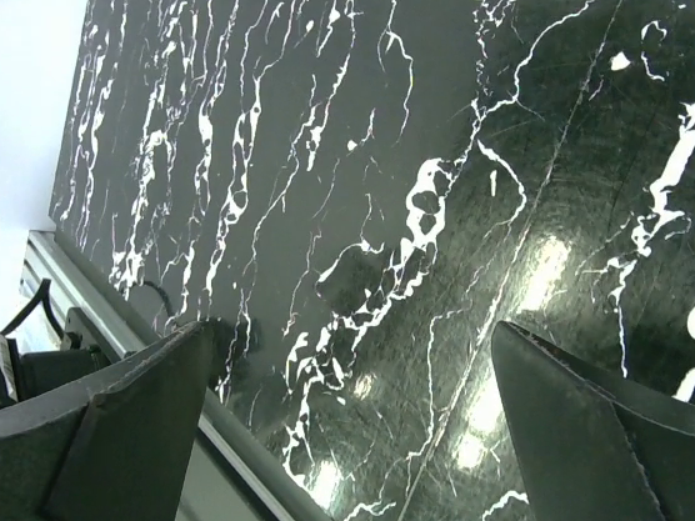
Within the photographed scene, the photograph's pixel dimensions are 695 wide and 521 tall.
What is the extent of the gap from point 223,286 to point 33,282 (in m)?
0.436

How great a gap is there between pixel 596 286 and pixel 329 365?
14.8 centimetres

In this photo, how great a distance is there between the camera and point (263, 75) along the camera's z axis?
0.335 metres

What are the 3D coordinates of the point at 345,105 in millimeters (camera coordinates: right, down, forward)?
(-1, -88, 280)

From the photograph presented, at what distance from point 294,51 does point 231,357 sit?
207 millimetres

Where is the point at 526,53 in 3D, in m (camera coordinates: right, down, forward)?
(0.077, -0.089, 0.209)

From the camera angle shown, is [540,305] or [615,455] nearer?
[615,455]

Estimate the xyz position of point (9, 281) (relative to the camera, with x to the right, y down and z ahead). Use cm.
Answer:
(-46.5, 2.9, 67.3)

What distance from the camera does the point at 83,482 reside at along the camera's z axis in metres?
0.080

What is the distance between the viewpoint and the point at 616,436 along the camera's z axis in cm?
7.8

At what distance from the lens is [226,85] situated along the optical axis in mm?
363

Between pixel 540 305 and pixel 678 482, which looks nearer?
pixel 678 482

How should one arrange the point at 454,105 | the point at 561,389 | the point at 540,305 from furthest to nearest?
the point at 454,105 → the point at 540,305 → the point at 561,389

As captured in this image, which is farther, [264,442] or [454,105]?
[264,442]

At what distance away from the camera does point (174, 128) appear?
16.27 inches

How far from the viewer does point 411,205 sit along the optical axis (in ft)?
0.804

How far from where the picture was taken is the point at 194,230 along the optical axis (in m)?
0.381

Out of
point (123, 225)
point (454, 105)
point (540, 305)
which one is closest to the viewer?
point (540, 305)

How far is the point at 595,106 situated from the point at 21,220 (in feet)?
2.303

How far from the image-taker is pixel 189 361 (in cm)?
13.0

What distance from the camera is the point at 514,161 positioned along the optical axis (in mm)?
210

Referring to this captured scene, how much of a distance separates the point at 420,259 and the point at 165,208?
261mm

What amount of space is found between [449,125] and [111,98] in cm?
41.0
